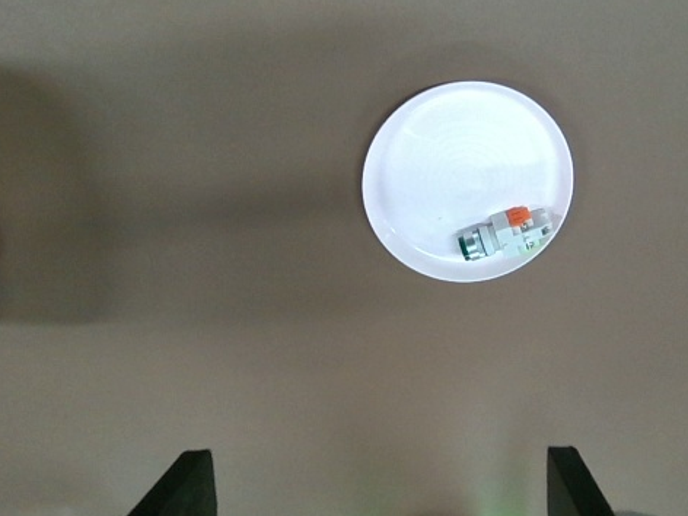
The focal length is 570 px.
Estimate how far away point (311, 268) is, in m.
0.55
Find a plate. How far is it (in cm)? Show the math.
Pixel: (468, 152)
Edges: (363, 182), (573, 182)
Size in pixels = 573 - 363 = 210 px
Actual size ≈ 18.4 cm
Distance from the camera = focal length * actual size / size in pixels = 570 * 18.4 / 210 = 49.9 cm
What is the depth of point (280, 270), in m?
0.55
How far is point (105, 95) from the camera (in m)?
0.48
